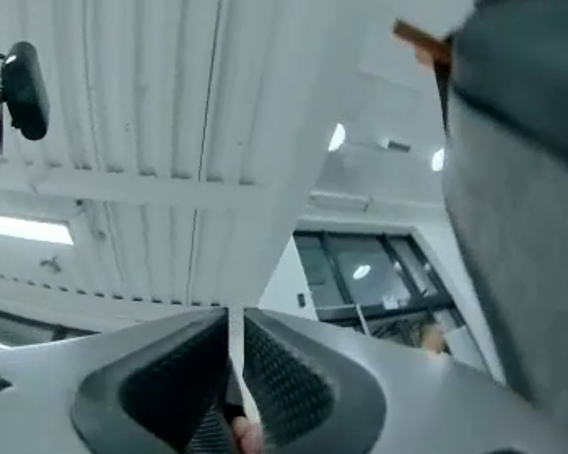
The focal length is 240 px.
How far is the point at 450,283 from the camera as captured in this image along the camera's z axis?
4698 mm

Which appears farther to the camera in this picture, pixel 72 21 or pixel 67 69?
pixel 67 69

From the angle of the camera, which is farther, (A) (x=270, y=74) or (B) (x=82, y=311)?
(B) (x=82, y=311)

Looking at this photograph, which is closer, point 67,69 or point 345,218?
point 67,69

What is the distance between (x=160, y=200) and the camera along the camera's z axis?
4.727ft

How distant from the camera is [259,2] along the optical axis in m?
0.942

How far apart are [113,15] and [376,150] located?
461.5 cm

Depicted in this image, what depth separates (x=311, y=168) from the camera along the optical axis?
1490mm

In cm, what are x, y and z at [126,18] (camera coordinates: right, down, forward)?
(-76.8, -105.1, 80.2)

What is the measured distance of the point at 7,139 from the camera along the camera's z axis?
0.961 metres

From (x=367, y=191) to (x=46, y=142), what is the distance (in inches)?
205.49

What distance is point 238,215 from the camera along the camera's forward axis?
1980mm

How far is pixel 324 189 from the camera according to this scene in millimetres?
4799

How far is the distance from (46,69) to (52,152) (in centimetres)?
58.8

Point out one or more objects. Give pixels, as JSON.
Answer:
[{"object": "wooden peg", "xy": [420, 43]}]

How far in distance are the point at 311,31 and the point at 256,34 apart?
11.83 inches

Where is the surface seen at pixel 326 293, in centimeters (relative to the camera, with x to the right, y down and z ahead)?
(71.6, 111.7, 418.9)

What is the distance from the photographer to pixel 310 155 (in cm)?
142.3
